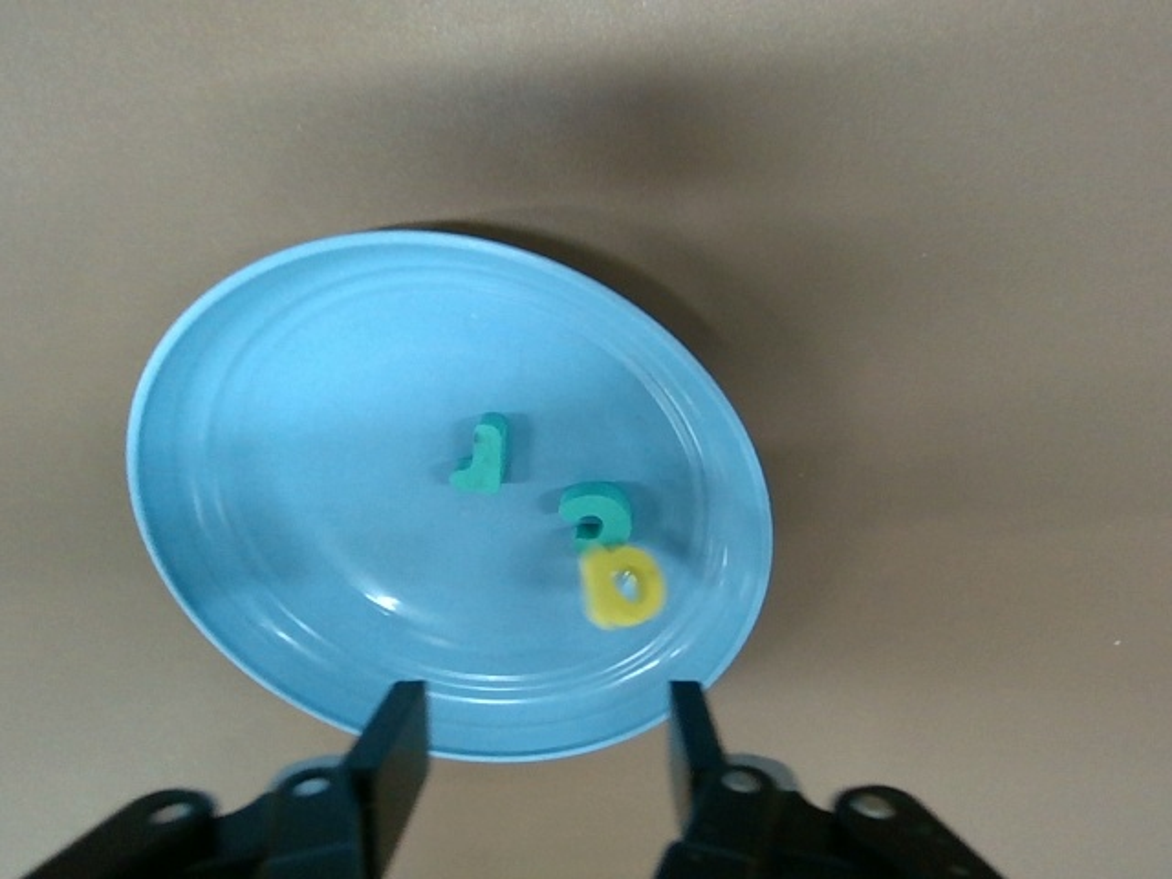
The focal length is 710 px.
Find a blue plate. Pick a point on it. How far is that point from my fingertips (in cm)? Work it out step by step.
Where the fingertips would meet: pixel (547, 715), depth ≈ 16.4 cm
Blue plate: pixel (306, 411), depth ≈ 22.1 cm
Forward = object depth − fingertip depth = 22.1 − 16.4 = 5.7 cm
Right of the fingertips ≈ -7.8 cm
Down from the fingertips ≈ -7.4 cm
Distance = √(forward² + right² + down²) = √(5.7² + (-7.8)² + (-7.4)²) = 12.2 cm
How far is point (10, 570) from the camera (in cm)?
26.8
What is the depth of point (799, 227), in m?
0.188
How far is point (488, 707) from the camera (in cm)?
26.8
